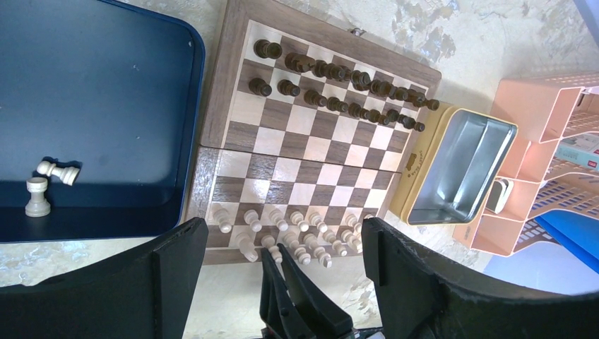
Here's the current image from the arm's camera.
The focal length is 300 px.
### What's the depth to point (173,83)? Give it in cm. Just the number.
27.7

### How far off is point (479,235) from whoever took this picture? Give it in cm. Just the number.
62.1

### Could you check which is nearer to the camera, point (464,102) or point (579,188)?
point (464,102)

